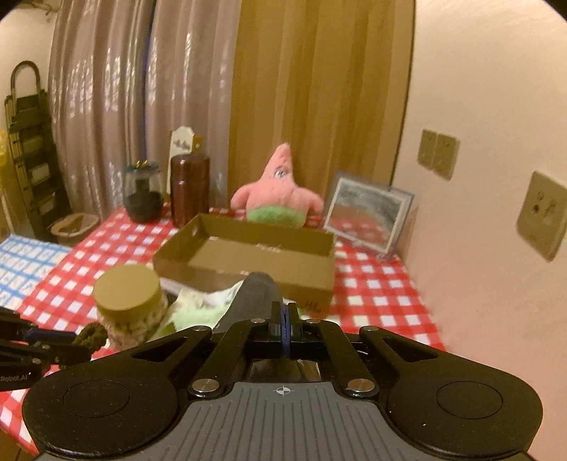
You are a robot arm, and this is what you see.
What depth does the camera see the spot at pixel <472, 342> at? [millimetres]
It's about 328 mm away.
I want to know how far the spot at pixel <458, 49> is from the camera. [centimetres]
The depth is 34.7 cm.
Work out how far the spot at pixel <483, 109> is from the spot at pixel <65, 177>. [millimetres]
It comes to 2626 mm.
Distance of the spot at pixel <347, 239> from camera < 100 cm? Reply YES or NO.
YES
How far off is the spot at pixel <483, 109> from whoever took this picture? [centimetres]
I'd say 31.7 cm.
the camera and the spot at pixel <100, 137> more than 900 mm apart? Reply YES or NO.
YES
